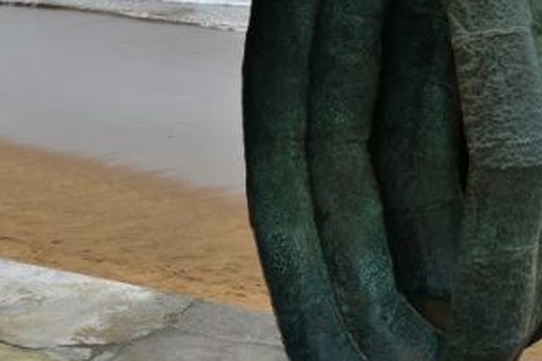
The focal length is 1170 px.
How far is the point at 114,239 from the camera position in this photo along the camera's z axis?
27.2 ft

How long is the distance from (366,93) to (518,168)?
48.9 inches

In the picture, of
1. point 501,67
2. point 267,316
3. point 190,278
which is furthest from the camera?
point 190,278

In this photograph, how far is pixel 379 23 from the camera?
4067mm

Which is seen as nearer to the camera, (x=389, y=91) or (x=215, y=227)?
(x=389, y=91)

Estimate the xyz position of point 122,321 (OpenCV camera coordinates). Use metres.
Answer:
(-0.63, 0.60, 4.96)

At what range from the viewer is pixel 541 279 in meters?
3.30

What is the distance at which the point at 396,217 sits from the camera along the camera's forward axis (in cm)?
421

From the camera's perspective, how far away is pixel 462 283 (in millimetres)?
3108

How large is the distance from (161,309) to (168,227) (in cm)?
355

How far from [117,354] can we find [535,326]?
1.78 metres

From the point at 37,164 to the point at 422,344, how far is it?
6813mm

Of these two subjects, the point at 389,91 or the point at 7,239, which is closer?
the point at 389,91

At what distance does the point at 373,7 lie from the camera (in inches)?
159

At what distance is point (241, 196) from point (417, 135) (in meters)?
5.45

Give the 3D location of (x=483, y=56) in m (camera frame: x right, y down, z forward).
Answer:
(0.53, -0.31, 2.92)

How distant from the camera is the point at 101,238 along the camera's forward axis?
832 centimetres

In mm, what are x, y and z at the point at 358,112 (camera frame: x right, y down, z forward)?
(309, -241, 4166)

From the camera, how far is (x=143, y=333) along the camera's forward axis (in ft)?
15.9

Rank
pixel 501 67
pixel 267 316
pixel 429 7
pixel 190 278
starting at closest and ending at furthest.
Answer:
pixel 501 67
pixel 429 7
pixel 267 316
pixel 190 278

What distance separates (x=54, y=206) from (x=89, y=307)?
4.10 m

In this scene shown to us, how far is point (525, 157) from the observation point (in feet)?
9.68
